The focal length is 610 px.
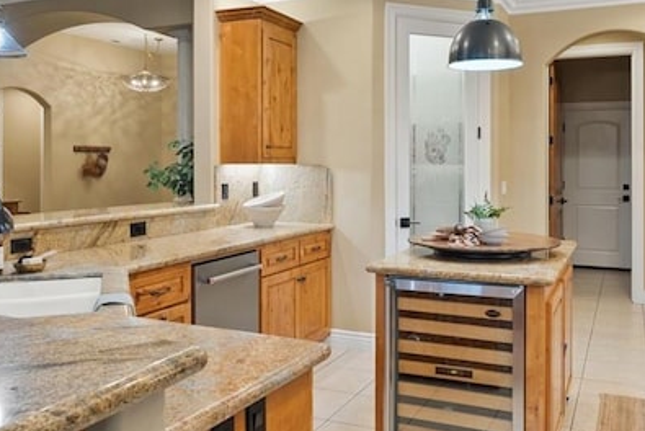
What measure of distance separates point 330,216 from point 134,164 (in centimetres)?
515

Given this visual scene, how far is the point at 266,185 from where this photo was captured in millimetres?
4886

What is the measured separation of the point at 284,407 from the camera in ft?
4.68

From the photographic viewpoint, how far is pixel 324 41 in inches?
181

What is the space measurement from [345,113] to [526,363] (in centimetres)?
258

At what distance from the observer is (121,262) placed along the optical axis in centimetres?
298

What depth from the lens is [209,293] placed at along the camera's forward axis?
11.2ft

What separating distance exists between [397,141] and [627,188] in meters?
4.20

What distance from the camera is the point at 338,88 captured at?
4.57 metres

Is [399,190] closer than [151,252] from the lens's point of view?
No

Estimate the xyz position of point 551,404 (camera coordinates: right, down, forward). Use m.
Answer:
(0.98, 0.80, 2.60)

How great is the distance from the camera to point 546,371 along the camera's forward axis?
249cm

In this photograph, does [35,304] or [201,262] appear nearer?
[35,304]

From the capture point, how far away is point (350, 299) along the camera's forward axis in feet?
15.3

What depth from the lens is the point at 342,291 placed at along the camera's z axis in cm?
470

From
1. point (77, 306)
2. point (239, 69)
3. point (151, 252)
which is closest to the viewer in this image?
point (77, 306)

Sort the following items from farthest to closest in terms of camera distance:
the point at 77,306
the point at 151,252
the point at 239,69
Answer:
the point at 239,69, the point at 151,252, the point at 77,306

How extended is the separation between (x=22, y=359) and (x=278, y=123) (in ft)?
12.4

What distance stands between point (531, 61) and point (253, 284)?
3105mm

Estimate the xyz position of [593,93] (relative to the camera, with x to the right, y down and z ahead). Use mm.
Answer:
(3414, -1529, 7333)

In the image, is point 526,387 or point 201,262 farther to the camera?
point 201,262

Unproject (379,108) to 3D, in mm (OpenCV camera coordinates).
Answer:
(430, -802, 4457)

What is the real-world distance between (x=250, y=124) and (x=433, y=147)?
1433mm
